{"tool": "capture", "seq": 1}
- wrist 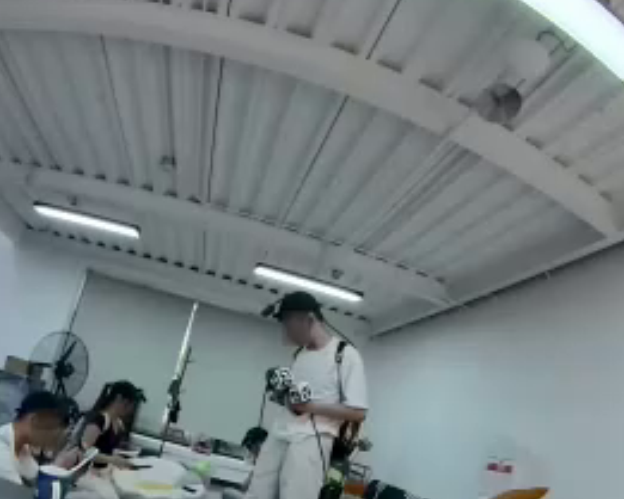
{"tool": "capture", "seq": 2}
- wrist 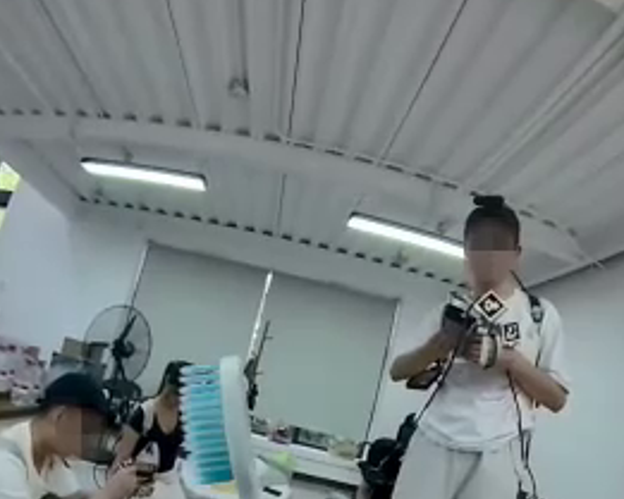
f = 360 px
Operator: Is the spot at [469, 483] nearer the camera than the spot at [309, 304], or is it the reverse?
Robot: the spot at [469, 483]
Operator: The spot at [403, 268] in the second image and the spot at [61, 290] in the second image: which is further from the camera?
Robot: the spot at [403, 268] in the second image
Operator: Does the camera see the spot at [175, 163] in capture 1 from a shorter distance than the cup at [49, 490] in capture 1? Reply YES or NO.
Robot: NO
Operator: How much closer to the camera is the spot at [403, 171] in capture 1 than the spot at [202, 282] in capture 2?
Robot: 1.49 m
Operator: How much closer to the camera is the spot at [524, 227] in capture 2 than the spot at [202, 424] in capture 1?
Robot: 0.93 m
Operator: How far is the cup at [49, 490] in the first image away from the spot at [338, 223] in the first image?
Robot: 3.03 m
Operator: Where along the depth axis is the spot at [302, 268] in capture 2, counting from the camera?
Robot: 4.37 m
